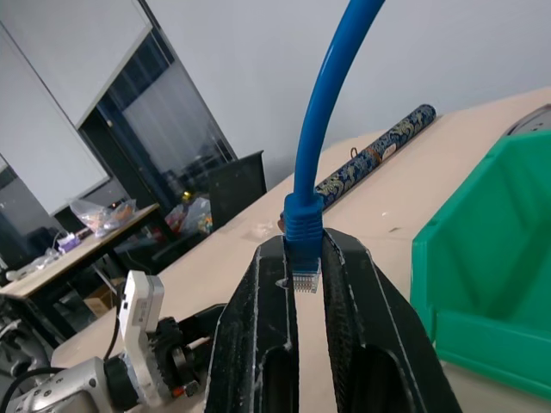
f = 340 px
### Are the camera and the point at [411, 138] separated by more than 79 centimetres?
No.

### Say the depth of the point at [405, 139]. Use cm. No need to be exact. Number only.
59

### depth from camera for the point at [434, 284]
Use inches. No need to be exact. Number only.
7

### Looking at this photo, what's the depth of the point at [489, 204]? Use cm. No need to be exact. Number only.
22

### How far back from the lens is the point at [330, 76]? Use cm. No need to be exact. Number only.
7

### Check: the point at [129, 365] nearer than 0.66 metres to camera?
Yes.

